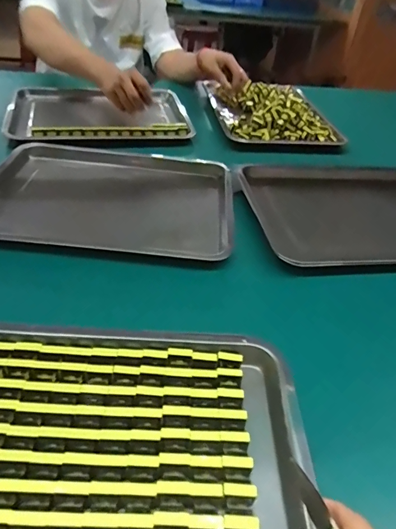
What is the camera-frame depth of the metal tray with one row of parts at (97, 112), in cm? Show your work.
Edge pixels: (3, 118), (189, 117)
True size across the line of sight ≈ 44.2 cm
Apparent size = √((189 − 3)² + (118 − 117)²) = 186 px
Focal length ≈ 380 px
Distance from the camera = focal length × true size / apparent size = 380 × 44.2 / 186 = 90.3 cm
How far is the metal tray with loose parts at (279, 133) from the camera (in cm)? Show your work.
Edge pixels: (204, 83), (346, 141)
True size across the line of sight ≈ 39.8 cm
Apparent size = √((346 − 204)² + (141 − 83)²) = 153 px
Distance from the camera = focal length × true size / apparent size = 380 × 39.8 / 153 = 98.8 cm
